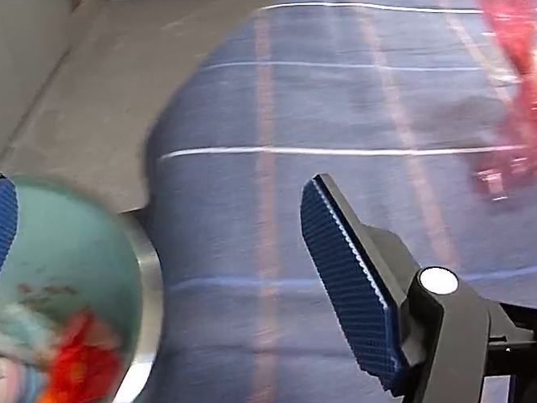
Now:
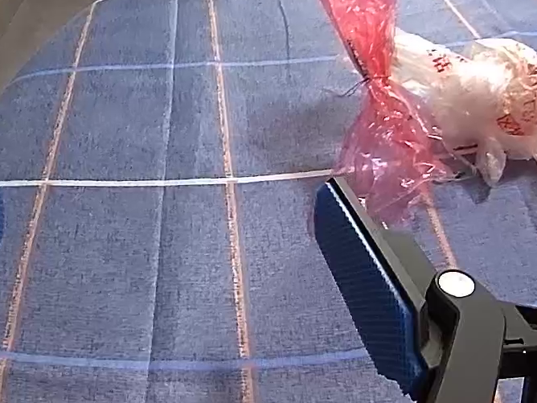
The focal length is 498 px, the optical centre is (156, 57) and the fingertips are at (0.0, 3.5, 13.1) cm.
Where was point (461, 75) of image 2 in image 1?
out of view
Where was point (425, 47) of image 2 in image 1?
out of view
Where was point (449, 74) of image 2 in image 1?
out of view
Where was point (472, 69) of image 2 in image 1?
out of view
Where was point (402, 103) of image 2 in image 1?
out of view
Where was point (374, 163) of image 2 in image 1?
[522, 136]
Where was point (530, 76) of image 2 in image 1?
out of view
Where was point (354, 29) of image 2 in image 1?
[511, 36]
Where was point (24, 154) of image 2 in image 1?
[240, 126]
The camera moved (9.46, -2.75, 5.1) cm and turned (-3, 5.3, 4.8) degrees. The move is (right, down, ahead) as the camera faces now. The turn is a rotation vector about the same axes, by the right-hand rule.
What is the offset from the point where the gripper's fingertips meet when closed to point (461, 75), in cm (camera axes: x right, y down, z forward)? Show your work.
In image 1: out of view, so can't triangulate
Depth by eye ≈ 19.5 cm
Right of the camera ≈ 13.8 cm
Down from the camera ≈ 0.8 cm
From the fingertips = (right, down, depth) − fingertips = (13.8, 0.8, 19.5) − (0.0, 3.5, 13.1) = (13.8, -2.7, 6.4) cm
Between the fingers? no
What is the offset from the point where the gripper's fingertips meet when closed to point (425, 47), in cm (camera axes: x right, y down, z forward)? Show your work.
In image 1: out of view, so can't triangulate
Depth by eye ≈ 20.9 cm
Right of the camera ≈ 12.6 cm
Down from the camera ≈ -0.5 cm
From the fingertips = (right, down, depth) − fingertips = (12.6, -0.5, 20.9) − (0.0, 3.5, 13.1) = (12.6, -4.0, 7.8) cm
Between the fingers? no
